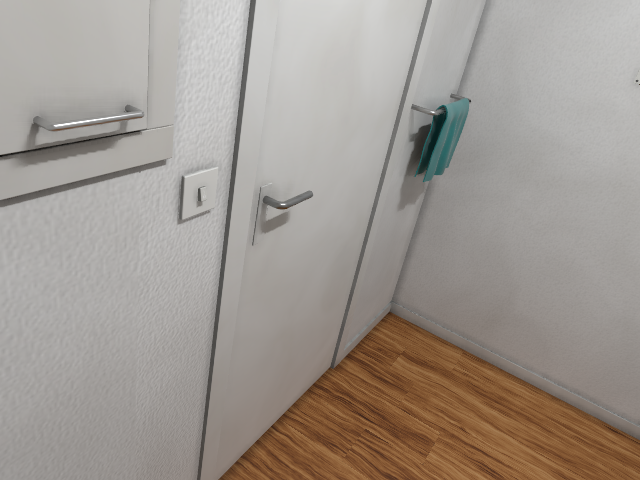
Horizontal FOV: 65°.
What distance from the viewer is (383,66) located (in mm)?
1365

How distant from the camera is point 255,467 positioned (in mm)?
1634

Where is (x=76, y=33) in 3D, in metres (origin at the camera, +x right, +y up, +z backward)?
(-0.284, 0.241, -0.586)

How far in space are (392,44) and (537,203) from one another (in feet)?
3.303

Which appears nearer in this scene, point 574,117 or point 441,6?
point 441,6

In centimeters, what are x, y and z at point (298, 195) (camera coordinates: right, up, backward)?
(-4.9, 10.2, -115.1)

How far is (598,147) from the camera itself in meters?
1.827

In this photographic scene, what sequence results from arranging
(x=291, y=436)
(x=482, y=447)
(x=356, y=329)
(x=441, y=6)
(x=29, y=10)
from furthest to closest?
(x=356, y=329) → (x=482, y=447) → (x=291, y=436) → (x=441, y=6) → (x=29, y=10)

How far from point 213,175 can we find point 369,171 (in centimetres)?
75.8

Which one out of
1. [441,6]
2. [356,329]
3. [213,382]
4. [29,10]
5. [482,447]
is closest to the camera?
[29,10]

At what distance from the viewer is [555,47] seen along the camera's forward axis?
5.901ft

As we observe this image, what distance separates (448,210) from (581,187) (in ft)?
1.739

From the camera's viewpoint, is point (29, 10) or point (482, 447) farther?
point (482, 447)

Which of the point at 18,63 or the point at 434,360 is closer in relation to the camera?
the point at 18,63

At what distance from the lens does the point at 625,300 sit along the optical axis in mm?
1944

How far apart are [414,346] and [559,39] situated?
1.389 metres

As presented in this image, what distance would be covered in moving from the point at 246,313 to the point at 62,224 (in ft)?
2.082

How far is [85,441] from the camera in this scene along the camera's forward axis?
3.072 feet

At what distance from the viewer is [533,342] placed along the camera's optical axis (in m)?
2.197

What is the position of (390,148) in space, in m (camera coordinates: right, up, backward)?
(0.231, 0.299, -1.643)

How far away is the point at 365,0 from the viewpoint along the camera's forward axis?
3.760 feet

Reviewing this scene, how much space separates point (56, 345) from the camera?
2.563 feet

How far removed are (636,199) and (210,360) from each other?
1593 mm
